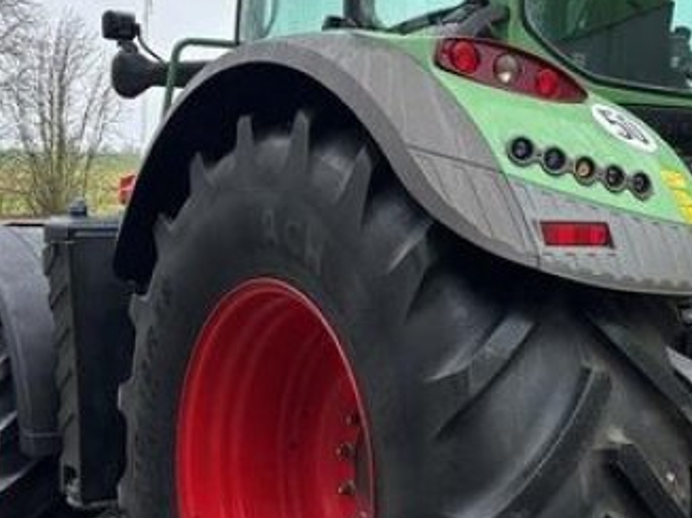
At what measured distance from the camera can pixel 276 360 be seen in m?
2.94

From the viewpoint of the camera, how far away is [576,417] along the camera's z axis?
207 cm

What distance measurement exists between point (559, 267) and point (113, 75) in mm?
2313

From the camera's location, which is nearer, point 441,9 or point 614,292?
point 614,292

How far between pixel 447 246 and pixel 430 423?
30 cm

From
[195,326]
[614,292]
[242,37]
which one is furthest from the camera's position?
[242,37]

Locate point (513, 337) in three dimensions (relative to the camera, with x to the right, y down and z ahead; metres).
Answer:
(0.26, 0.12, 2.12)

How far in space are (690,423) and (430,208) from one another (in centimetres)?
55

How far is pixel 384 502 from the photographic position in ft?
7.29

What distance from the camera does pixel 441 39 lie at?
7.93 feet

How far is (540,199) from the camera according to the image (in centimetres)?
215

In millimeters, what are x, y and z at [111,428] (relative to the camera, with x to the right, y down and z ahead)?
(-641, 469, 3849)

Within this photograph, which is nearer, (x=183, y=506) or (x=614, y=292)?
(x=614, y=292)

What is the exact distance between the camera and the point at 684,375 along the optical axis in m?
2.26

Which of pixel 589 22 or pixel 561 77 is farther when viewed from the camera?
pixel 589 22

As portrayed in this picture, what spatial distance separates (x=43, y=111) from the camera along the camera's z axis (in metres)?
30.3

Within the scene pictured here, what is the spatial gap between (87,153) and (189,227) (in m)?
28.2

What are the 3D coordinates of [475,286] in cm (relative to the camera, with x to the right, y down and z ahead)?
(21, 4, 220)

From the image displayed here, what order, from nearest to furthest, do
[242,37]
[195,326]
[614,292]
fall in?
1. [614,292]
2. [195,326]
3. [242,37]

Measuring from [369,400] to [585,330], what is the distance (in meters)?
0.38

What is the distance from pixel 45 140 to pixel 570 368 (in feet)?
95.3

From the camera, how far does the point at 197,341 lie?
286 centimetres

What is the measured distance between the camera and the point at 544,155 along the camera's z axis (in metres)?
2.22
